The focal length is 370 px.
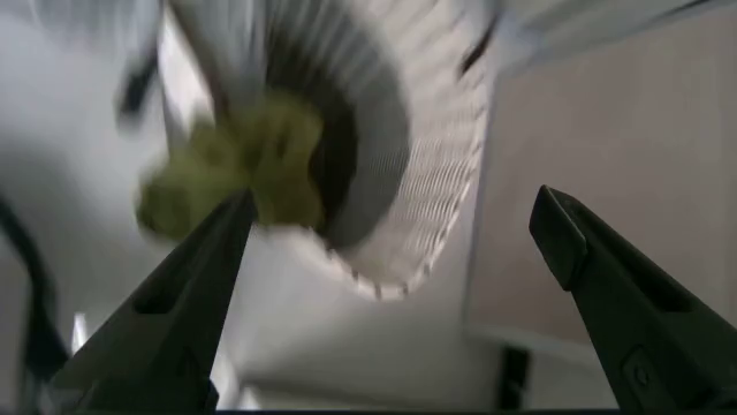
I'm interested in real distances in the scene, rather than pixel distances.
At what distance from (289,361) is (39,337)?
441 millimetres

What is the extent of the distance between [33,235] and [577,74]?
1.226 metres

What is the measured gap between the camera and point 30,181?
58.6 cm

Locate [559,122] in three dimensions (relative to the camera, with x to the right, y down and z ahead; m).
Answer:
(0.514, -0.219, 0.979)

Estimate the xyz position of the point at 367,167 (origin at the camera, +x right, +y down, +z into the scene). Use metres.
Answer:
(0.006, -0.065, 0.637)

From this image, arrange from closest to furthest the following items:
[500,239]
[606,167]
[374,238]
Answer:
[374,238], [606,167], [500,239]

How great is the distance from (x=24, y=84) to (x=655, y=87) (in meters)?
1.218

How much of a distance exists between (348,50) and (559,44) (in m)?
0.738

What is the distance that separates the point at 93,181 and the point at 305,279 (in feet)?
1.442

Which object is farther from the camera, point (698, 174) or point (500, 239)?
point (500, 239)

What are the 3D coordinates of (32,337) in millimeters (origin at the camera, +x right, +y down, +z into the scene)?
(-520, 207, 580)

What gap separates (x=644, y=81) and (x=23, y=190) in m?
1.242

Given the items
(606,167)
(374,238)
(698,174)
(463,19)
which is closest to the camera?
(463,19)

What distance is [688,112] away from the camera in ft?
2.518

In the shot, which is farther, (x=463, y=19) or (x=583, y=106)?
(x=583, y=106)

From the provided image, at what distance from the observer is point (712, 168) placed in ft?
2.327

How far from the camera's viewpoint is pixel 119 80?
2.134ft

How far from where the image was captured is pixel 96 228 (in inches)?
24.82

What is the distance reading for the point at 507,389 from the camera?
1065 millimetres

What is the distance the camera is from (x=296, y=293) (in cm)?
82.6

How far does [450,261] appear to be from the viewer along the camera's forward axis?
1.070 metres

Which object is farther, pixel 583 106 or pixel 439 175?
pixel 583 106

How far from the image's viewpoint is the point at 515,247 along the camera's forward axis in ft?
3.163
